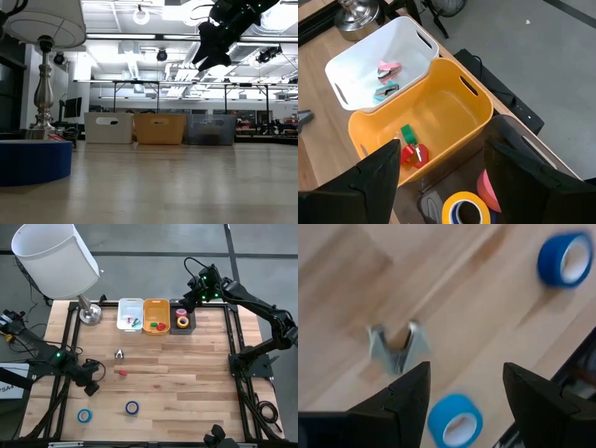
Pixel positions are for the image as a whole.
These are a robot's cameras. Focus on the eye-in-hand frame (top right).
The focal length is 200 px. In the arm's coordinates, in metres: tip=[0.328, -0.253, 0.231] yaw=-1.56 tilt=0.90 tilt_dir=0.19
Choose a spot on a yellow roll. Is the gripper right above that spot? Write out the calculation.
Yellow roll: at (464, 208)
Going straight down, the gripper lands at: (464, 193)
Gap right in the picture ≈ -0.003 m
Gap up in the picture ≈ -0.016 m
Picture right, in the arm's axes = (cos(yaw), sin(yaw)) = (cos(-1.56), sin(-1.56)) = (0.011, -1.000)
Picture up, in the arm's axes = (-sin(yaw), cos(yaw)) = (1.000, 0.011)
Move = gap right × picture right + gap up × picture up = -0.003 × (0.011, -1.000) + (-0.016) × (1.000, 0.011) = (-0.016, 0.003) m
Goal = tip + move = (0.328, -0.253) + (-0.016, 0.003) = (0.312, -0.250) m
Length of the move = √((-0.016)² + 0.003²) = 0.016 m
Lined up (within 0.02 m)? 0.016 < 0.02, so yes
